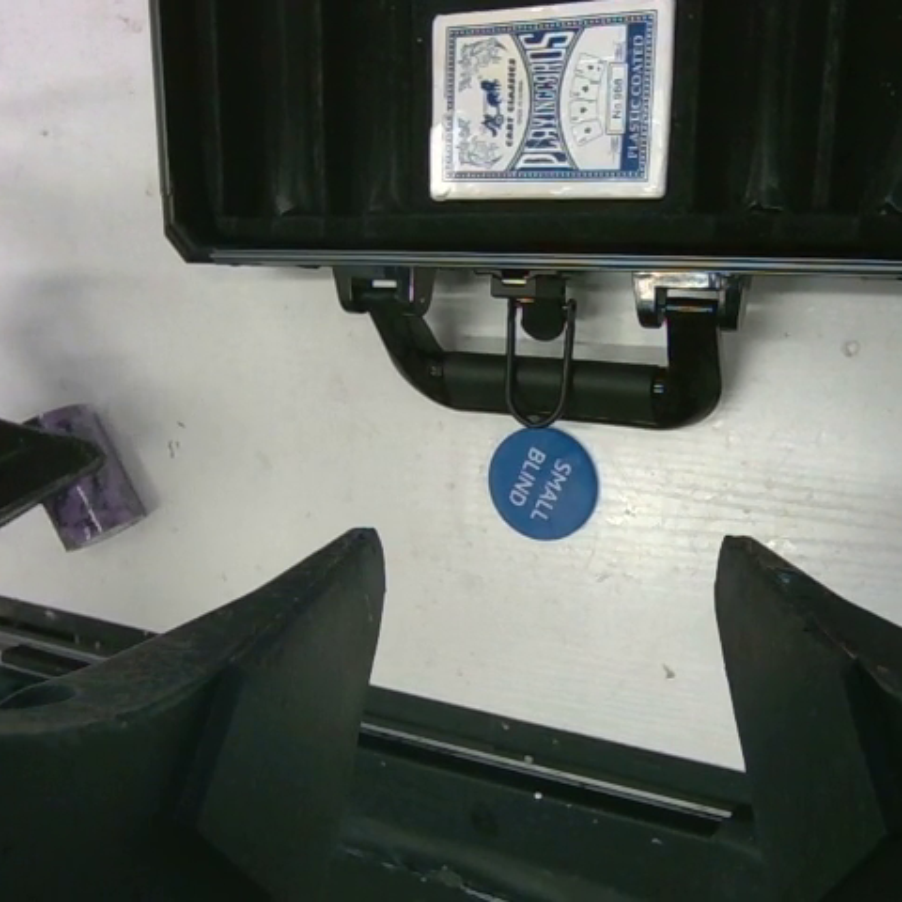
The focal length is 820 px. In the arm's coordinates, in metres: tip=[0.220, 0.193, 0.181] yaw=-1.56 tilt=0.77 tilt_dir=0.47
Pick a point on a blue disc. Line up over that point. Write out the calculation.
Blue disc: at (544, 474)
Going straight down, the gripper lands at: (734, 413)
Gap right in the picture ≈ -0.077 m
Gap up in the picture ≈ -0.030 m
Picture right, in the arm's axes = (cos(yaw), sin(yaw)) = (cos(-1.56), sin(-1.56)) = (0.011, -1.000)
Picture up, in the arm's axes = (-sin(yaw), cos(yaw)) = (1.000, 0.011)
Move = gap right × picture right + gap up × picture up = -0.077 × (0.011, -1.000) + (-0.030) × (1.000, 0.011) = (-0.031, 0.077) m
Goal = tip + move = (0.220, 0.193) + (-0.031, 0.077) = (0.189, 0.270) m
Distance to move = √((-0.031)² + 0.077²) = 0.083 m
Lined up before the move (within 0.02 m)? 0.083 ≥ 0.02, so no
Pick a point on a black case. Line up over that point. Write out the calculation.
Black case: at (865, 117)
Going straight down, the gripper lands at: (734, 413)
Gap right in the picture ≈ 0.041 m
Gap up in the picture ≈ 0.101 m
Picture right, in the arm's axes = (cos(yaw), sin(yaw)) = (cos(-1.56), sin(-1.56)) = (0.011, -1.000)
Picture up, in the arm's axes = (-sin(yaw), cos(yaw)) = (1.000, 0.011)
Move = gap right × picture right + gap up × picture up = 0.041 × (0.011, -1.000) + 0.101 × (1.000, 0.011) = (0.101, -0.040) m
Goal = tip + move = (0.220, 0.193) + (0.101, -0.040) = (0.321, 0.153) m
Distance to move = √(0.101² + (-0.040)²) = 0.109 m
Lined up before the move (within 0.02 m)? 0.109 ≥ 0.02, so no
